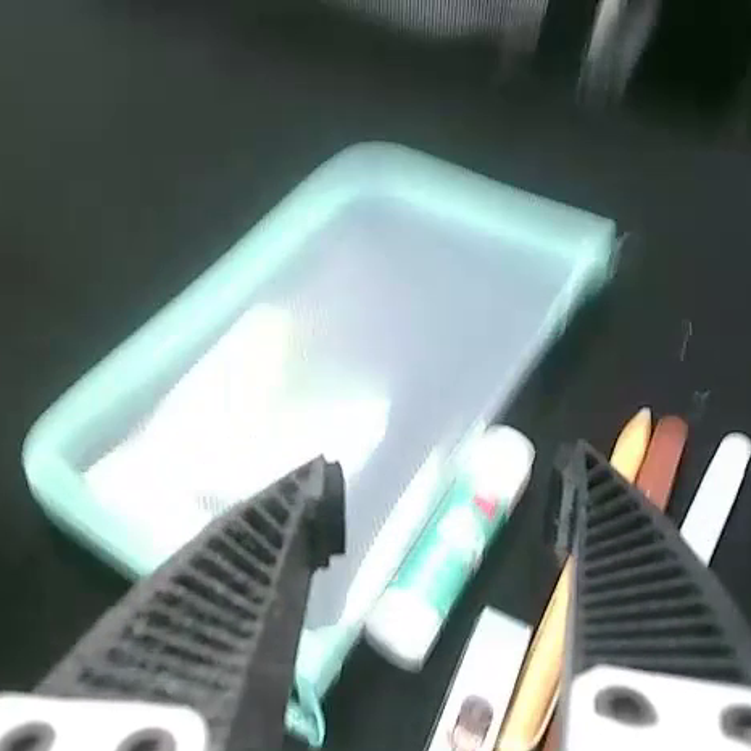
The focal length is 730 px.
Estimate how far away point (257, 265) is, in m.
0.315
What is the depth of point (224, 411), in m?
0.273
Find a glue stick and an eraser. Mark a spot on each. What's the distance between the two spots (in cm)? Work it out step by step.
Glue stick: at (445, 547), depth ≈ 24.9 cm
Eraser: at (469, 713), depth ≈ 21.6 cm
Offset in the image plane ≈ 4.1 cm
Depth offset = 24.9 − 21.6 = 3.3 cm
Distance = √(offset in the image plane² + depth offset²) = √(4.1² + 3.3²) = 5.3 cm
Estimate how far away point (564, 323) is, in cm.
31.9
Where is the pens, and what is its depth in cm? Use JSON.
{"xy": [669, 448], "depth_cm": 27.5}
